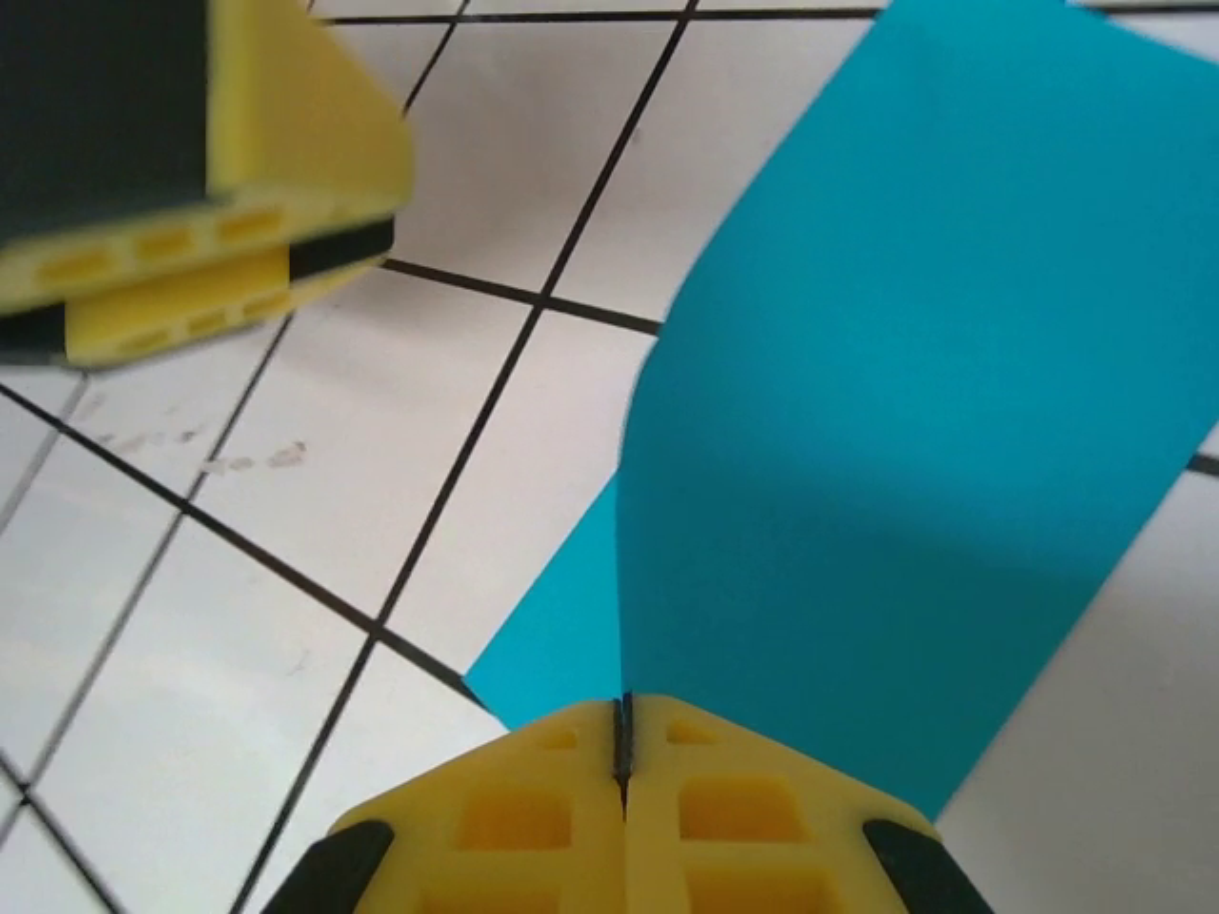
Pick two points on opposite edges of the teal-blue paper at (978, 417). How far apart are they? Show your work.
Physical size ~ 11.3 cm
Endpoints: (716, 235), (1137, 527)
Apparent size = sqrt((1137 - 716)**2 + (527 - 235)**2) = 512 px
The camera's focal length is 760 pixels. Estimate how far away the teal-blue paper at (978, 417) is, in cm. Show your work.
Distance = focal length * physical size / apparent size = 760 * 11.3 / 512 = 16.8 cm
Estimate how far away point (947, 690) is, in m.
0.136
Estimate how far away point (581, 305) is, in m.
0.205
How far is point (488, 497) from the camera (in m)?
0.197
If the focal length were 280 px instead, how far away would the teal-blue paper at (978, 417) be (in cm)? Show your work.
Distance = focal length * physical size / apparent size = 280 * 11.3 / 512 = 6.2 cm
